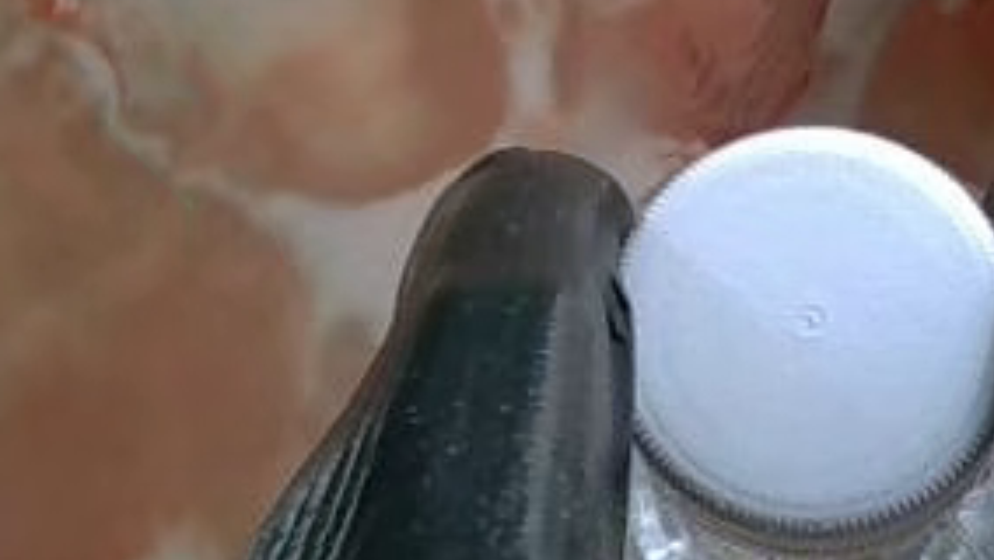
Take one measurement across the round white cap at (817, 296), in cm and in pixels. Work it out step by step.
Physical span ≈ 2.7 cm
Edges: (801, 127), (841, 535)
Span in the image = sqrt((841 - 801)^2 + (535 - 127)^2) = 410 px
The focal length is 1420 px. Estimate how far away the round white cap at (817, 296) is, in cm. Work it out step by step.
Depth = focal length * physical span / span in the image = 1420 * 2.7 / 410 = 9.4 cm
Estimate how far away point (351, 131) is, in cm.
26.1
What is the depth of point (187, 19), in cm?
27.2
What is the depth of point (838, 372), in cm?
9.1
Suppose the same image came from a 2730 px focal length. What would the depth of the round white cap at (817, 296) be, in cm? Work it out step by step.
Depth = focal length * physical span / span in the image = 2730 * 2.7 / 410 = 18.0 cm
